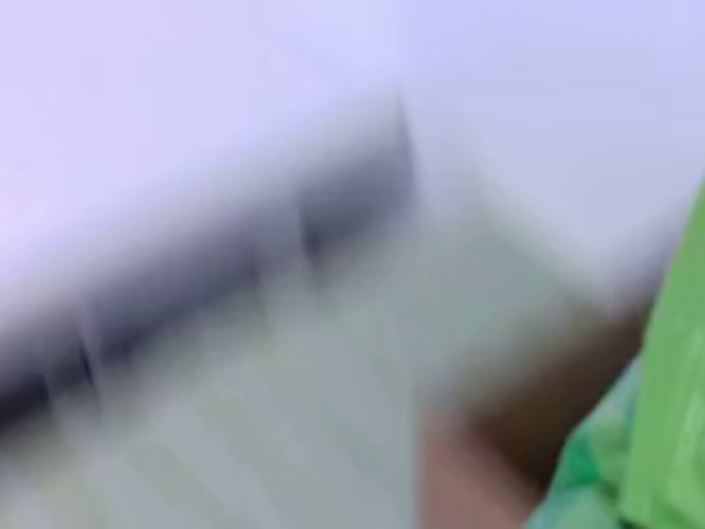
What's the z-distance of the spot at pixel (212,376) from the camera? I need it in cm. A rough figure will do. Answer: around 72 centimetres
What's the z-distance of the spot at pixel (138,443) from the camera? I need it in cm. A rough figure will do. Answer: around 69 centimetres
What's the z-distance of the spot at pixel (296,352) from the camera? I need it in cm. A rough figure will do. Answer: around 73 centimetres
What's the z-distance of the spot at pixel (439,423) from the camera? I need it in cm. A rough figure will do. Answer: around 48 centimetres
What's the z-distance of the spot at pixel (559,374) from the camera? I need it in cm. A rough figure will do. Answer: around 50 centimetres
What's the z-distance of the spot at pixel (216,21) from the camera? I need it in cm. A rough figure will do. Answer: around 87 centimetres
